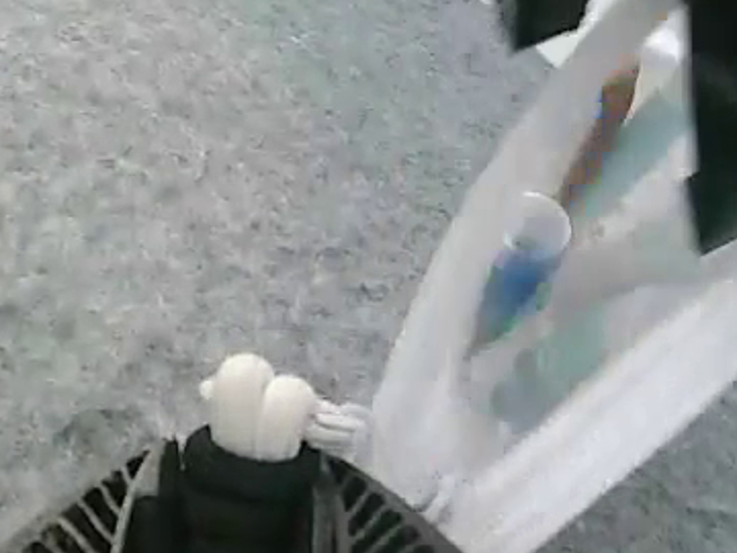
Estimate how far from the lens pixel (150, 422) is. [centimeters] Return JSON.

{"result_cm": 24.7}

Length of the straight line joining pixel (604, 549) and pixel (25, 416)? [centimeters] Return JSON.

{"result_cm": 16.8}

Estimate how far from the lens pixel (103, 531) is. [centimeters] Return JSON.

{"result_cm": 10.4}

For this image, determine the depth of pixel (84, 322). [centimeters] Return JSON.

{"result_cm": 25.8}

